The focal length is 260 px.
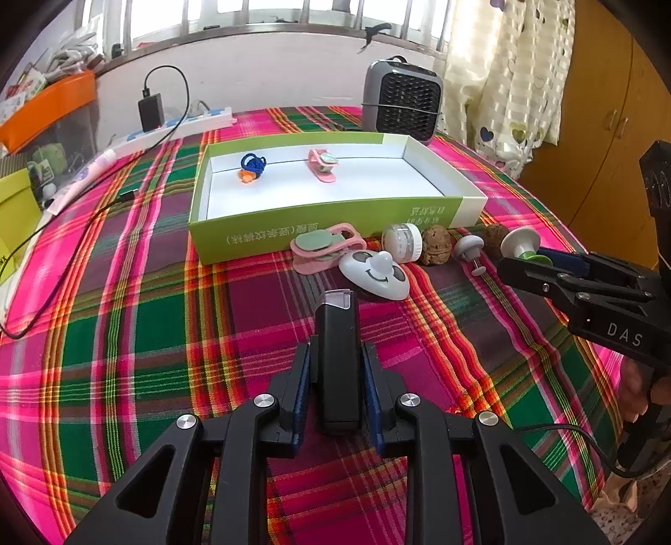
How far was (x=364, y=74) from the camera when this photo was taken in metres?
0.50

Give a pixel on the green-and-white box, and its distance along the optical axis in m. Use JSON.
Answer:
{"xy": [294, 235], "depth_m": 0.163}

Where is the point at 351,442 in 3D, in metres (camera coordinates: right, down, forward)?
(0.007, 0.072, 0.102)

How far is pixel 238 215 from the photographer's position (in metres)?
0.14

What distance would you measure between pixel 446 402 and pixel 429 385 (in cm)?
1.3

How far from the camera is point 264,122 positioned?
376 millimetres

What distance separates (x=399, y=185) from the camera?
251mm

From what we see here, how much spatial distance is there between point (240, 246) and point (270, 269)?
0.082 feet

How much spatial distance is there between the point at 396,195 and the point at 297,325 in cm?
16.5

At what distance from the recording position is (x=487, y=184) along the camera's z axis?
301 mm

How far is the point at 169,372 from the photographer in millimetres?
111

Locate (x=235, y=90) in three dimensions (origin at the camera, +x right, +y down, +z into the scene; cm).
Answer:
(-22.8, -44.2, 43.1)

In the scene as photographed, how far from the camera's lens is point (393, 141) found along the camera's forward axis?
0.28 m

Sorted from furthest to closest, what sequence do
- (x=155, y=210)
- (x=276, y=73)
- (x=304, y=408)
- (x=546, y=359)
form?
(x=276, y=73) → (x=155, y=210) → (x=546, y=359) → (x=304, y=408)

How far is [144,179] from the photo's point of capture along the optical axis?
0.23 metres

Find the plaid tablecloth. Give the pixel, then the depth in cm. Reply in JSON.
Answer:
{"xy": [126, 336], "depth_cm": 11.8}

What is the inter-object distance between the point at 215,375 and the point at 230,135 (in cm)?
36.0

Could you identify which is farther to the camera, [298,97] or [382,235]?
[298,97]

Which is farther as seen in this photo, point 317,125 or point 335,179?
point 317,125
